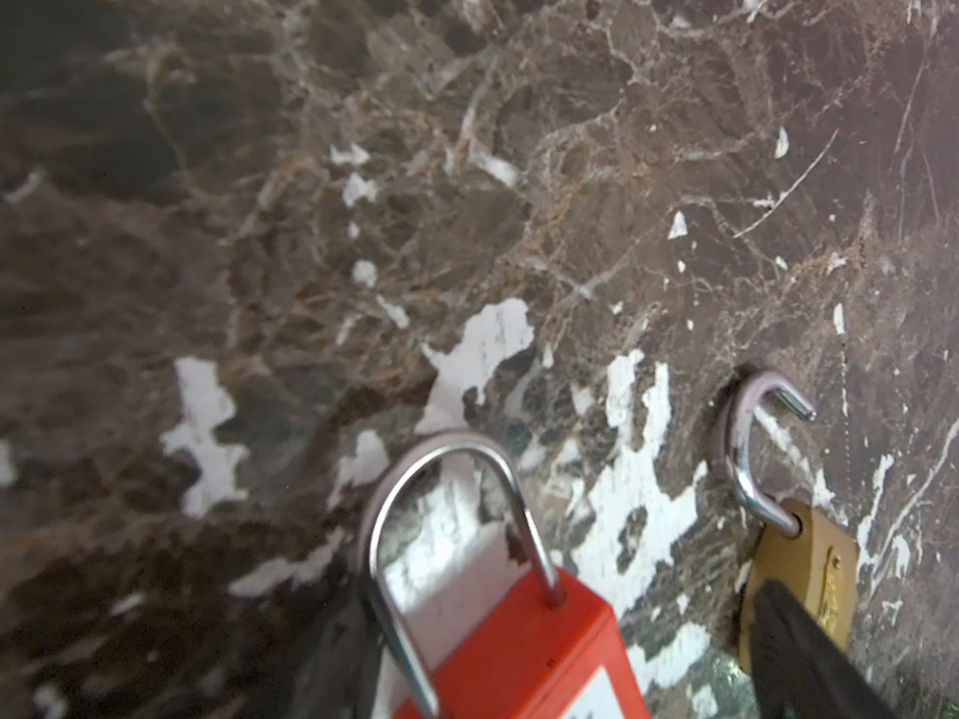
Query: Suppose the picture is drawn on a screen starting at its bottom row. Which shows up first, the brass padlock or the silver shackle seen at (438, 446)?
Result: the brass padlock
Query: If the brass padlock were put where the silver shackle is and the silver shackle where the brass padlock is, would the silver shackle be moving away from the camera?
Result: yes
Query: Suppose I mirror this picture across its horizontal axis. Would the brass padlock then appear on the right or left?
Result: right
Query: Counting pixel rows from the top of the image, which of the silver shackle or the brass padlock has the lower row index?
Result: the silver shackle
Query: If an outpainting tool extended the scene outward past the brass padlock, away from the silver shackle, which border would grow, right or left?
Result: right
